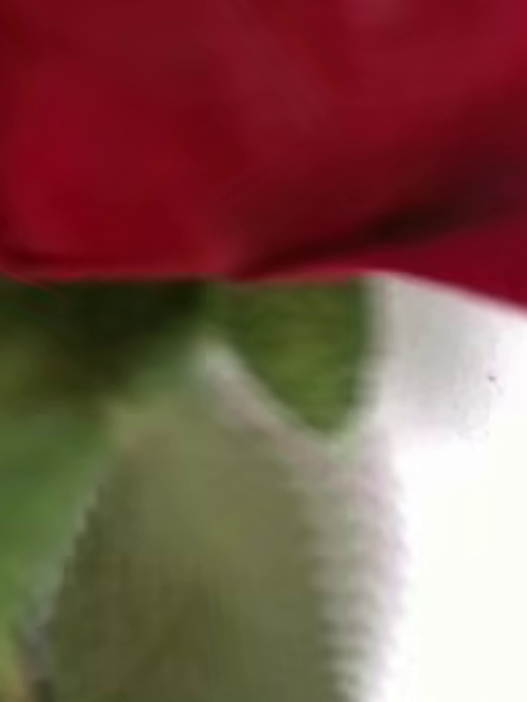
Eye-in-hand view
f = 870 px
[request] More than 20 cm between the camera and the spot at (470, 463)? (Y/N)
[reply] N.
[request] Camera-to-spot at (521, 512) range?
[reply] 9.7 cm.
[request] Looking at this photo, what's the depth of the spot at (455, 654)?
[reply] 10.4 cm.
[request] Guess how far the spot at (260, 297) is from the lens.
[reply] 8.6 cm.
